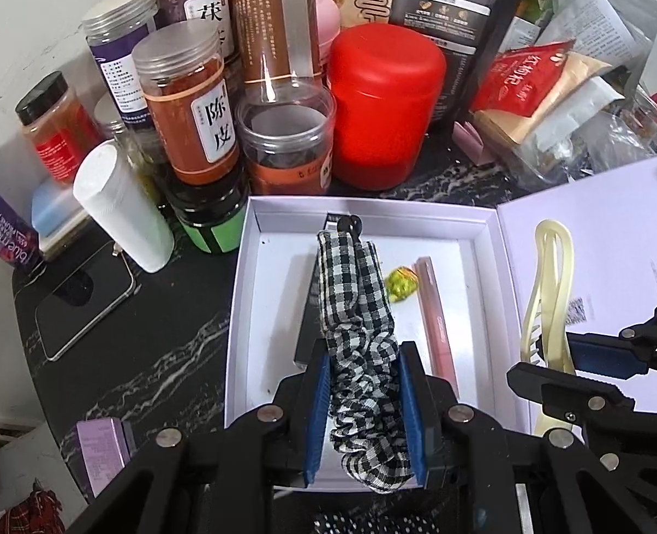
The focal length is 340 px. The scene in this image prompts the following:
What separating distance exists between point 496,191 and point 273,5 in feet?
1.023

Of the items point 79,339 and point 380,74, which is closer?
point 380,74

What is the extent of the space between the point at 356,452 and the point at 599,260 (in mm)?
227

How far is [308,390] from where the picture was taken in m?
0.091

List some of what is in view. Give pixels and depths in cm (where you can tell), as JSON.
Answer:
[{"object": "small yellow-green ornament", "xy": [402, 284], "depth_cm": 27.4}, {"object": "white cylindrical bottle", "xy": [123, 207], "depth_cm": 21.9}, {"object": "dark smartphone", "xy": [85, 300], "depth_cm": 28.2}, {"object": "shallow white cardboard box", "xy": [254, 276], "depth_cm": 29.7}, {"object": "black polka-dot fabric band", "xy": [380, 529]}, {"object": "pink slim stick", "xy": [437, 325], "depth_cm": 27.0}]

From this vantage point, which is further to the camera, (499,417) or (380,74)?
(499,417)

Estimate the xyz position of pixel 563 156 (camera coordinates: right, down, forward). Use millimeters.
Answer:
(252, -121, 283)

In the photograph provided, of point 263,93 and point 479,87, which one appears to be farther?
point 479,87

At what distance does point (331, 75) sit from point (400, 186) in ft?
0.487

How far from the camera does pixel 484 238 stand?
0.960ft

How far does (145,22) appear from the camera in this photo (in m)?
0.157

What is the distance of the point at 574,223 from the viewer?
0.708 ft

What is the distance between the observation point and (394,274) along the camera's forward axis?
0.917 ft

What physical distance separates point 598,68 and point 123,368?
595 mm

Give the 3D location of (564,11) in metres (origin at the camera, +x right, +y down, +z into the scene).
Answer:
(0.339, -0.386, 0.292)

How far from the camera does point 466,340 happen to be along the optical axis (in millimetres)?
277

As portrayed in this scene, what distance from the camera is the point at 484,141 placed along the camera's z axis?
34.8 cm

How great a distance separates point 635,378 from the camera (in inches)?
5.86
